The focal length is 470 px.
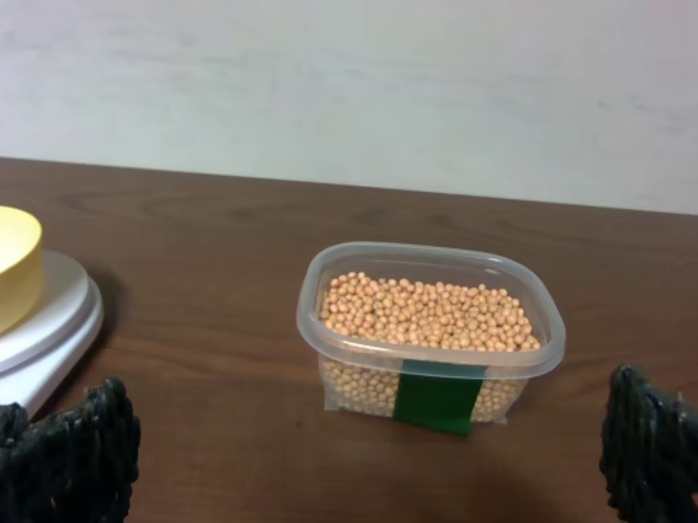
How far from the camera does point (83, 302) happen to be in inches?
12.93

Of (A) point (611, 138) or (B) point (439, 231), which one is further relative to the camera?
(A) point (611, 138)

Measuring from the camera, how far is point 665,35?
0.51 metres

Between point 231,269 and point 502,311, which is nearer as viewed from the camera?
point 502,311

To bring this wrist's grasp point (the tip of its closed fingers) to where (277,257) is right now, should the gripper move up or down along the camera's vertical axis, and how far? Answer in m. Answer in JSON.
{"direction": "up", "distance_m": 0.038}

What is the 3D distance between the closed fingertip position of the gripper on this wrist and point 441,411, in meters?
0.21

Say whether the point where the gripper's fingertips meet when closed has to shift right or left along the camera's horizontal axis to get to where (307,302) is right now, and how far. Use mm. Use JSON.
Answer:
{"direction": "left", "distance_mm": 27}

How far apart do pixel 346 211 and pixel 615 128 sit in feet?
1.12

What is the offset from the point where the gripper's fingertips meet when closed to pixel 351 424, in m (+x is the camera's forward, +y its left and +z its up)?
(0.199, 0.001, -0.067)

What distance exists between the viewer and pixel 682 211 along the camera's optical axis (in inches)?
24.00

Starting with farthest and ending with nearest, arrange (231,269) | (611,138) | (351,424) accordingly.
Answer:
(611,138) → (231,269) → (351,424)

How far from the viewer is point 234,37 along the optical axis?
0.53m

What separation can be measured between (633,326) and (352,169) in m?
0.36

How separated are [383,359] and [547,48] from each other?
444 millimetres

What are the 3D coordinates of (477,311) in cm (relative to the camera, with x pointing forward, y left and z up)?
(31.6, -8.7, -3.4)

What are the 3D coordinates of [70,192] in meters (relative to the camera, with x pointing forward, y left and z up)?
(0.552, 0.323, 0.080)

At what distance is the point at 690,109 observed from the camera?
54.6 cm

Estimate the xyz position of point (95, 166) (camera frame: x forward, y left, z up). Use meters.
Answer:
(0.611, 0.326, 0.123)

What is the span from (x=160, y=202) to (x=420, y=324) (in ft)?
1.21

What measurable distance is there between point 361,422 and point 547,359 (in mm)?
119

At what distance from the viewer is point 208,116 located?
0.57 metres

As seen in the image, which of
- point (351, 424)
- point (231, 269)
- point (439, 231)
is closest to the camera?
point (351, 424)

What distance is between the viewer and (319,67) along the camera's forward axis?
21.33 inches

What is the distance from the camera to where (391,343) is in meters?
0.26

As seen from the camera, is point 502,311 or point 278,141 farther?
point 278,141

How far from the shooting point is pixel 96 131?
584 millimetres

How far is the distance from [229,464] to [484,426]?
157 millimetres
